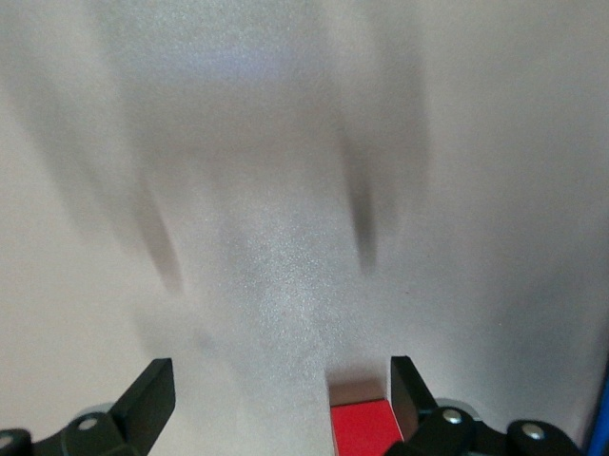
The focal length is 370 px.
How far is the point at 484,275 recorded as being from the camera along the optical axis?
0.19 metres

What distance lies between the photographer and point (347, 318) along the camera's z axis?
193 mm

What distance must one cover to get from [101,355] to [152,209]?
8.7 cm

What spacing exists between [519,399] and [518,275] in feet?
0.31

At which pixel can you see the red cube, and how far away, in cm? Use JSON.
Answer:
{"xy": [366, 428], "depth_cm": 19.8}

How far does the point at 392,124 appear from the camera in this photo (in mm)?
157

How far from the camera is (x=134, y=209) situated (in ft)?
0.52

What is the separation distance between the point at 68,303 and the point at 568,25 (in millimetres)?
250

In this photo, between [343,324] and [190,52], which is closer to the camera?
[190,52]

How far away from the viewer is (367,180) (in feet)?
0.54

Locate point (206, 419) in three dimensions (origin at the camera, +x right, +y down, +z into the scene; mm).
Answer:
(-57, 110, 211)

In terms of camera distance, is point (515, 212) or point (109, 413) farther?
point (515, 212)

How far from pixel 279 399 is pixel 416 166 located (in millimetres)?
149

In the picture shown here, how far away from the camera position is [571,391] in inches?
9.24

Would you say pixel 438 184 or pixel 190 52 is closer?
pixel 190 52

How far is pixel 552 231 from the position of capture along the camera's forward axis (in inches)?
7.32

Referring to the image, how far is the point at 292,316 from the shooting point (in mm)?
189

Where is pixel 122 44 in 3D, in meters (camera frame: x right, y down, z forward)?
(-0.068, -0.068, 0.135)
